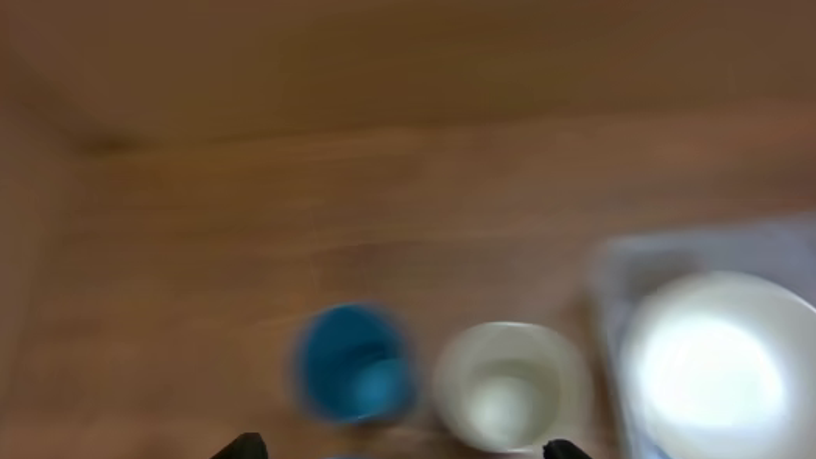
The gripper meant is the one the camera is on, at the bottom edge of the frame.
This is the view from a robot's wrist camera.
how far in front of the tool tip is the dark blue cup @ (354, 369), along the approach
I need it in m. Approximately 0.344 m.
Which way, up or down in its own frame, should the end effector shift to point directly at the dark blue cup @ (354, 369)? It's down.
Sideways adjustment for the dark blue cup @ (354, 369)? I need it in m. Roughly 0.057 m to the left.
